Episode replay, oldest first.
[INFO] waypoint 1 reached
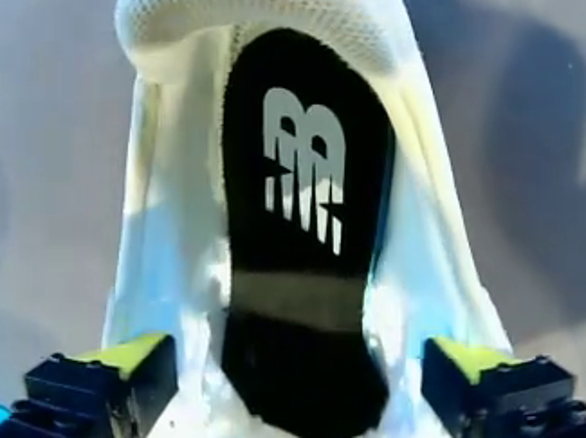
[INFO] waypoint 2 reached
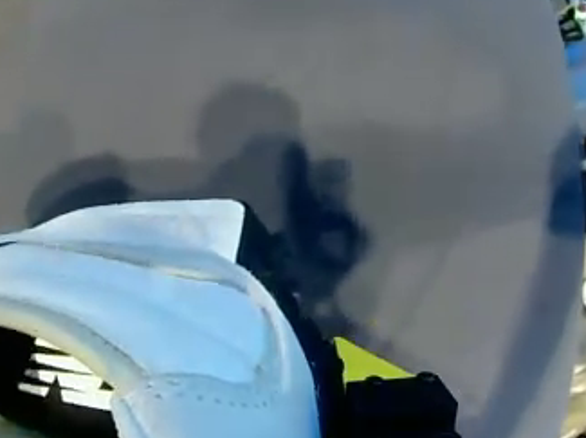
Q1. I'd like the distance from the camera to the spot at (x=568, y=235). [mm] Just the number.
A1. 421

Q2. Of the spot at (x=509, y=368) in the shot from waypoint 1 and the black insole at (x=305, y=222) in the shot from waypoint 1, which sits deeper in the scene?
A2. black insole at (x=305, y=222) in the shot from waypoint 1

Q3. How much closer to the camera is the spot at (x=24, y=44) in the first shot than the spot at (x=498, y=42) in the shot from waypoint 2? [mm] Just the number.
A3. 223

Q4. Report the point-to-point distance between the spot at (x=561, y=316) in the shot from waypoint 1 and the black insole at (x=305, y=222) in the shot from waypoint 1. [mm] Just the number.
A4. 180

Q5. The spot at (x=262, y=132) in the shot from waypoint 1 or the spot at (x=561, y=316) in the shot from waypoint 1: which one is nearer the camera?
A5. spot at (x=262, y=132) in the shot from waypoint 1

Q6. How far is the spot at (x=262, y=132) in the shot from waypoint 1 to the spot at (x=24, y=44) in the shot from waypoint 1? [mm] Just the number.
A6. 158

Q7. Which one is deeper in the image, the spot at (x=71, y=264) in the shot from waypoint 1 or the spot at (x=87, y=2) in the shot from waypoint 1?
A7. spot at (x=71, y=264) in the shot from waypoint 1

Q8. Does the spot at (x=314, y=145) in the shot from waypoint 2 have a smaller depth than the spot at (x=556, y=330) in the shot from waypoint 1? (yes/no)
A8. no

